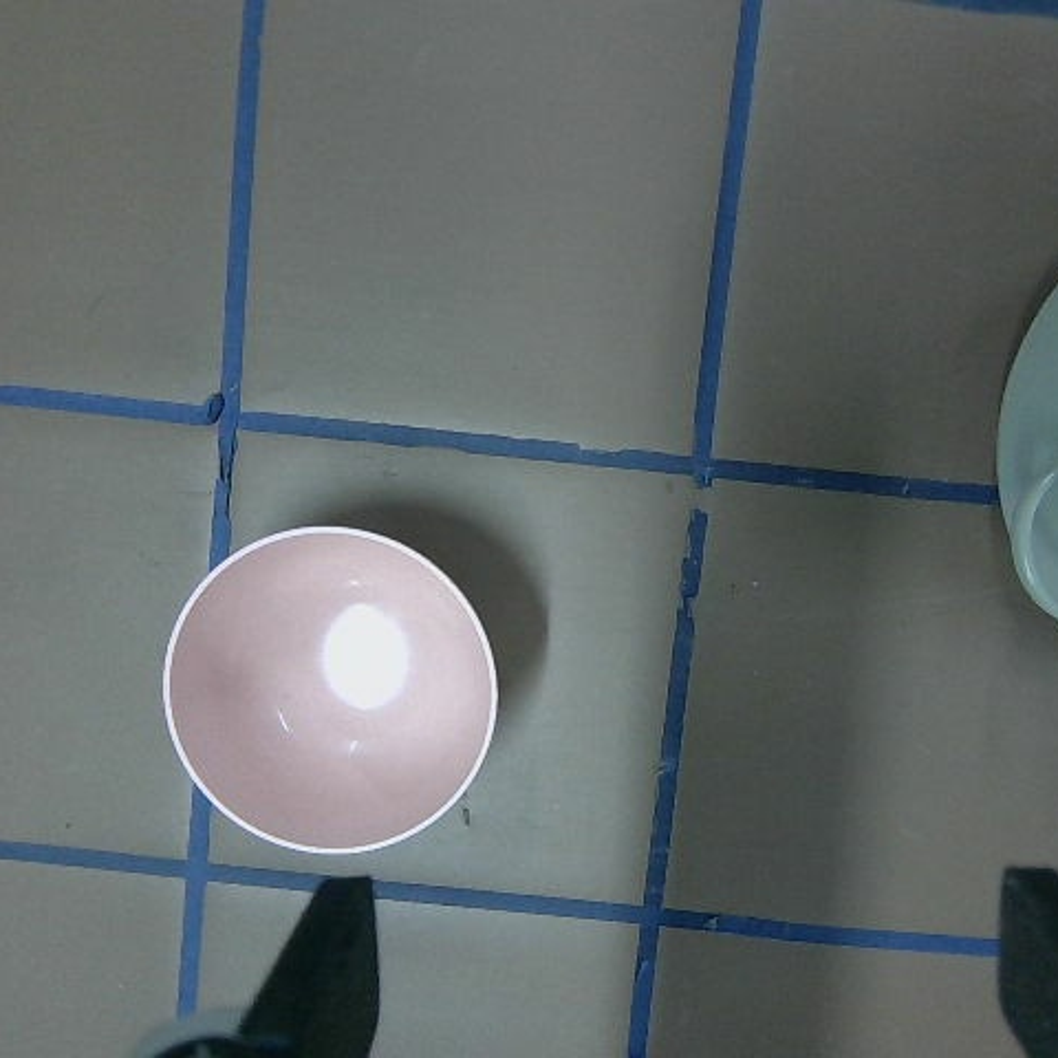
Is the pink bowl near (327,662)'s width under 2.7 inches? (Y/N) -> N
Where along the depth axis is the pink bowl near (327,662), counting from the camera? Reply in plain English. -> From the lens, the pink bowl near (327,662) is about 51.7 centimetres away.
